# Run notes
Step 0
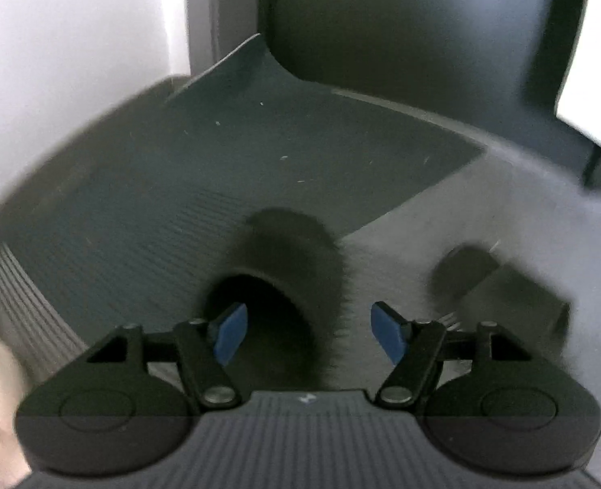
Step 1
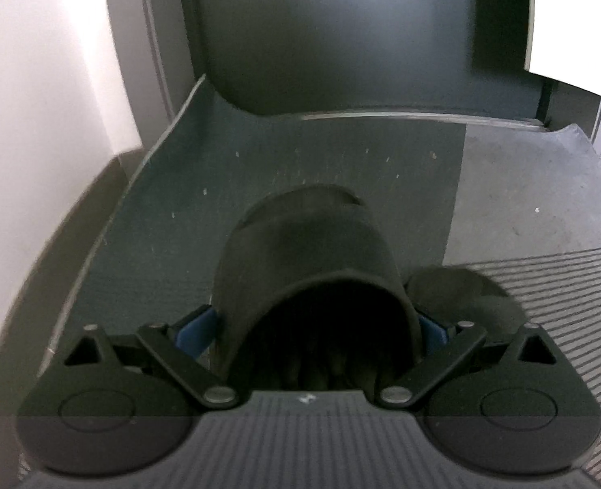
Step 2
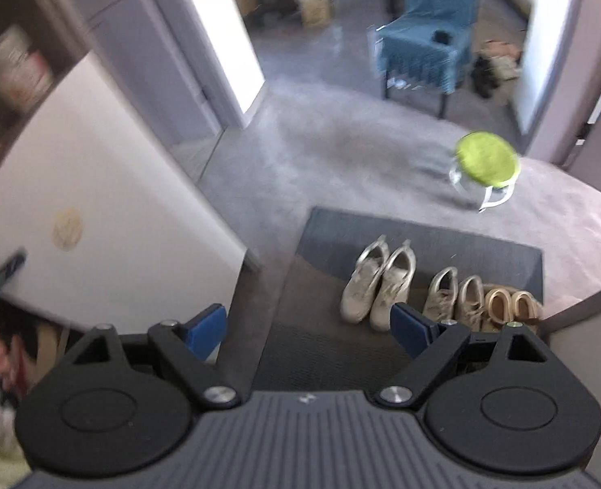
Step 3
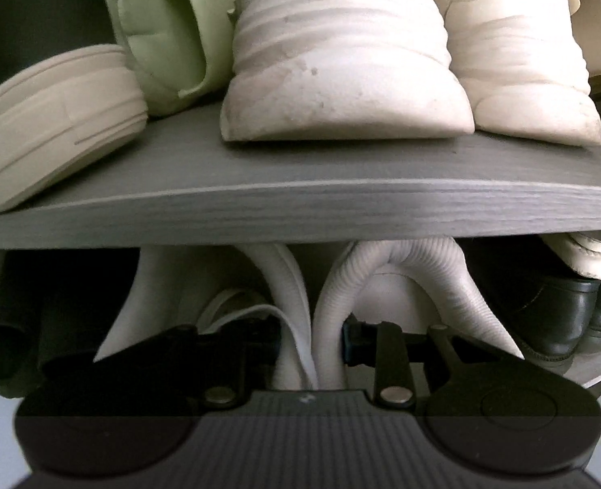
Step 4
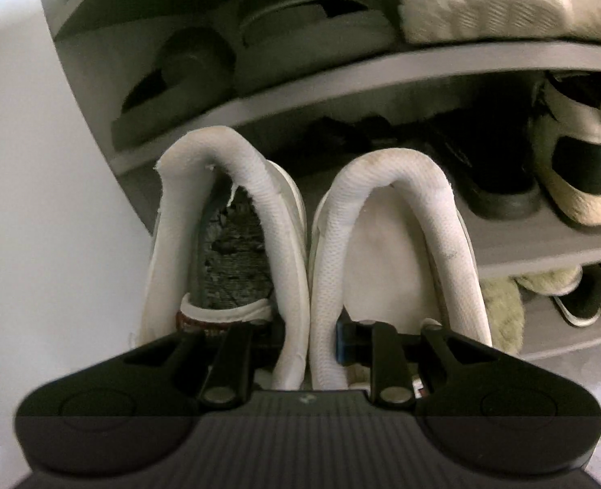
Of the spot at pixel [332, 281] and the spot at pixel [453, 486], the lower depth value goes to the spot at pixel [453, 486].
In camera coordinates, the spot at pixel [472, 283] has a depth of 10.4 centimeters.
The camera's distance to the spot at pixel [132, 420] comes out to 4.6 centimeters.
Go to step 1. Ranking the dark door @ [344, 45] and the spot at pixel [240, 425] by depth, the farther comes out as the dark door @ [344, 45].
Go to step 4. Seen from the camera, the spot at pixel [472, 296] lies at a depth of 10.3 centimeters.
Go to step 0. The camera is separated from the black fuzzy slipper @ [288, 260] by 30.2 centimeters.
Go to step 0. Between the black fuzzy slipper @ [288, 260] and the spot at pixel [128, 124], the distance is 41.8 centimeters.
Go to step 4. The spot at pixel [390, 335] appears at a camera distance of 8.8 centimeters.
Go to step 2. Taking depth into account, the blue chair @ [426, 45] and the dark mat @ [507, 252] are 93.6 centimeters apart.
